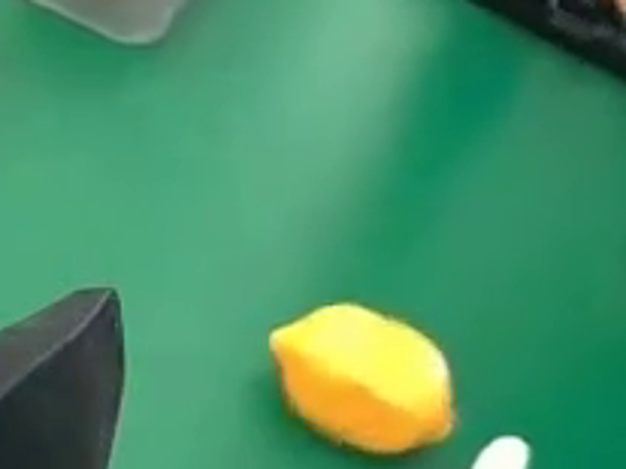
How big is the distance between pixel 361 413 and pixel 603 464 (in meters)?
0.139

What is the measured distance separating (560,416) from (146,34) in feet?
0.935

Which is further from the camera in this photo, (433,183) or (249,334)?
(433,183)

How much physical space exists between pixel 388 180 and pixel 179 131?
11.6 centimetres

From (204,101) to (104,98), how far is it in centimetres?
5.3

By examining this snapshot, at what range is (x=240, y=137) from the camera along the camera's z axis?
508 mm

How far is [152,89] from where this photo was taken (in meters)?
0.505

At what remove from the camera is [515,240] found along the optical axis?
53.5 cm

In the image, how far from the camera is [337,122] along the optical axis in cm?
54.4

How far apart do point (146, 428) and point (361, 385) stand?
0.274 ft

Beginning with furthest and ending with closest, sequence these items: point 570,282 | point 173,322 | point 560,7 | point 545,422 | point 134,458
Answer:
point 560,7, point 570,282, point 545,422, point 173,322, point 134,458

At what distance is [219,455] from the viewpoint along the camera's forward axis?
38.4 cm

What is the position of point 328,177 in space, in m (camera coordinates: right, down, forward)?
(0.008, -0.030, 0.511)

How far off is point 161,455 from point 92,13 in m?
0.245

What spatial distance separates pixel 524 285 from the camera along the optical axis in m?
0.514

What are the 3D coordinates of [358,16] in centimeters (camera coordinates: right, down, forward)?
(2.9, -14.0, 62.2)

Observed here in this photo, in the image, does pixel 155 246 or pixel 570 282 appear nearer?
pixel 155 246

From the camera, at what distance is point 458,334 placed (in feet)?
1.553

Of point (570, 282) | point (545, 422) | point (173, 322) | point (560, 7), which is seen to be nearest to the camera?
point (173, 322)

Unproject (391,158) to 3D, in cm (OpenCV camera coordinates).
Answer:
(4.4, -4.2, 54.1)

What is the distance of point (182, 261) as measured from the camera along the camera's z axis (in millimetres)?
439

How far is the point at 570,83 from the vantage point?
66.7cm

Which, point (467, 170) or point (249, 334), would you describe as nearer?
point (249, 334)
